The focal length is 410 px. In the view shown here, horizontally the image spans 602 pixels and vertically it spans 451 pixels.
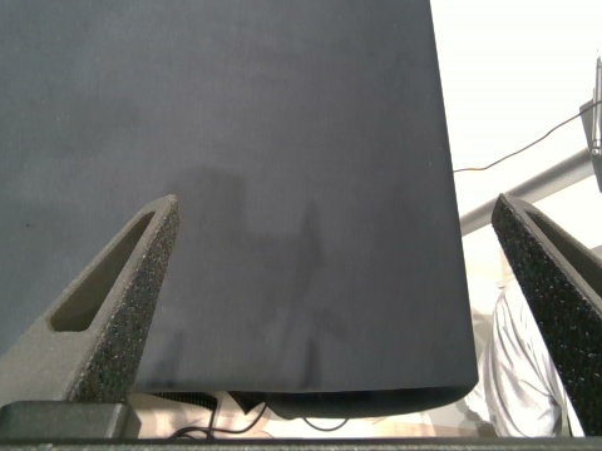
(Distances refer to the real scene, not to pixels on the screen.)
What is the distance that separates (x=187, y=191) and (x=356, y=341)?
0.185m

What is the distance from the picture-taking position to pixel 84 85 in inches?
13.23

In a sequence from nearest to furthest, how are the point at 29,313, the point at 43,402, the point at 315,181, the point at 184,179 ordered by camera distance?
the point at 43,402, the point at 29,313, the point at 184,179, the point at 315,181

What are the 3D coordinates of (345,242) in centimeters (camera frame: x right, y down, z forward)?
(3.9, 1.5, 35.7)

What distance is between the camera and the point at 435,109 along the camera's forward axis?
433 mm

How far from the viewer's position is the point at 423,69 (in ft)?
1.465

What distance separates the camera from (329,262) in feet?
1.139

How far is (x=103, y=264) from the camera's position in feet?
0.306

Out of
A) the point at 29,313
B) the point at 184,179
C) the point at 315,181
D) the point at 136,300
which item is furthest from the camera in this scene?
the point at 315,181

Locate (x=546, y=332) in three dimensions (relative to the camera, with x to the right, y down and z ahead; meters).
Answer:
(0.060, 0.026, 0.099)

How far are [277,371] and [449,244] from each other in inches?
7.78

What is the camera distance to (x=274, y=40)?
405 mm

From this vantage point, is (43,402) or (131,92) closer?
(43,402)

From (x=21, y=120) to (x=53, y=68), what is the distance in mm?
54

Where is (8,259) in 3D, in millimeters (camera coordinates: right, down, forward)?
(-204, 24, 280)

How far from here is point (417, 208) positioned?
387mm

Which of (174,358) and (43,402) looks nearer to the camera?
(43,402)

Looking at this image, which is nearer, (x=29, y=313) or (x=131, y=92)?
(x=29, y=313)

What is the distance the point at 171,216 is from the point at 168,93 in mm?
275

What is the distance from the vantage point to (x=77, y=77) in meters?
0.337

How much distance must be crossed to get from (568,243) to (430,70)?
1.307ft

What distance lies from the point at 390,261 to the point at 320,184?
0.304 ft

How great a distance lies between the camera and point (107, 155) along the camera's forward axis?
323mm
